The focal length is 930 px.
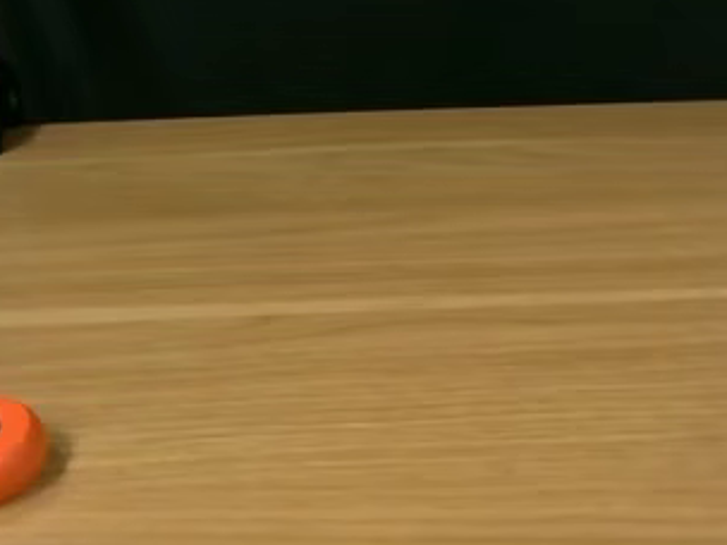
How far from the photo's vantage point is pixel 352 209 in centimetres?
49.7

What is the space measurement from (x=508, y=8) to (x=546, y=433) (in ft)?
1.350

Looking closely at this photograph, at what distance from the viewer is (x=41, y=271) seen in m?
0.449

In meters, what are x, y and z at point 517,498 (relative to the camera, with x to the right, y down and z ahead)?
(0.052, 0.077, 0.311)

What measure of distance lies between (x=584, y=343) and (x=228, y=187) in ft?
0.750

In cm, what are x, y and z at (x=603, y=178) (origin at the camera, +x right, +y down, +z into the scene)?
(13.2, -5.1, 52.2)

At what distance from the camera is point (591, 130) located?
0.579m

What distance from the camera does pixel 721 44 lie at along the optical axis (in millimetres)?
678

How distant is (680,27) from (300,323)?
0.416 m

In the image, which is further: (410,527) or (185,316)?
(185,316)

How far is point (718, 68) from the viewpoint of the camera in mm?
686

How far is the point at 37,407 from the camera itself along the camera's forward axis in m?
0.359

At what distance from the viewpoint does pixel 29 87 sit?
0.701 metres

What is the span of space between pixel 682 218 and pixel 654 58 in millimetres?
244

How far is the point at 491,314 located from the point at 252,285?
0.111 m

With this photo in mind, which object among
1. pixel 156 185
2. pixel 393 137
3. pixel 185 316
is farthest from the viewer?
pixel 393 137

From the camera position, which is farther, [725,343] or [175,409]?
[725,343]

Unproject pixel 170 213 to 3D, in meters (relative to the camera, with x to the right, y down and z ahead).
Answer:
(-0.103, -0.031, 0.497)

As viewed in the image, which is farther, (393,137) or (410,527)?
(393,137)

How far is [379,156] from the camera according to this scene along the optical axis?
55.5cm

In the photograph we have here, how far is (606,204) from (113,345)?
0.264 meters

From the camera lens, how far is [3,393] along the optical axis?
368 mm

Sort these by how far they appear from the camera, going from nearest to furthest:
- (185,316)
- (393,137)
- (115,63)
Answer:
(185,316)
(393,137)
(115,63)
